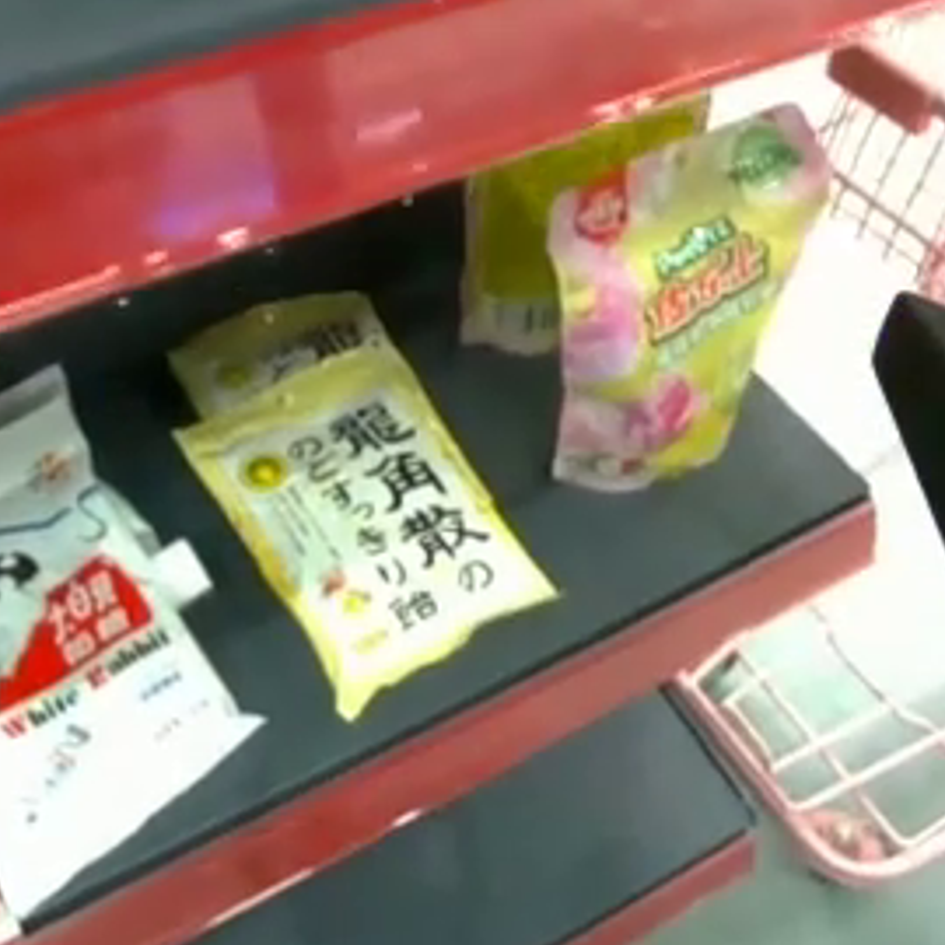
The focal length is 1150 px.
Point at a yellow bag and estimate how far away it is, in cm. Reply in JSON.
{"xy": [330, 463], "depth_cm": 63.9}
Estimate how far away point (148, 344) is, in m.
0.714
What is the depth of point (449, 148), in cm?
25.2
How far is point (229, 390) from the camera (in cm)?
68.7
